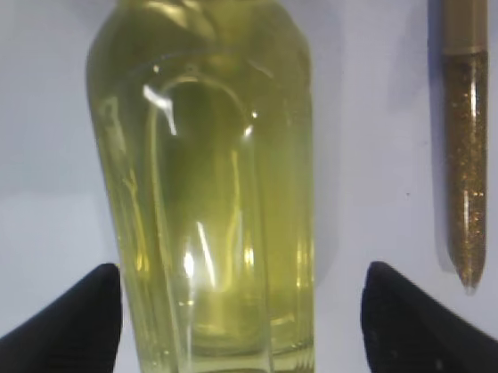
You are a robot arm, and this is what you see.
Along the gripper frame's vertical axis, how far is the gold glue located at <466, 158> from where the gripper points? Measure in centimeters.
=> up: 2.1 cm
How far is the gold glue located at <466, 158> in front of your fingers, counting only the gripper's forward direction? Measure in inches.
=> 2.2 in
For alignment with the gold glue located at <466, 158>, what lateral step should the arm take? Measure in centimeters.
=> right: 8.3 cm
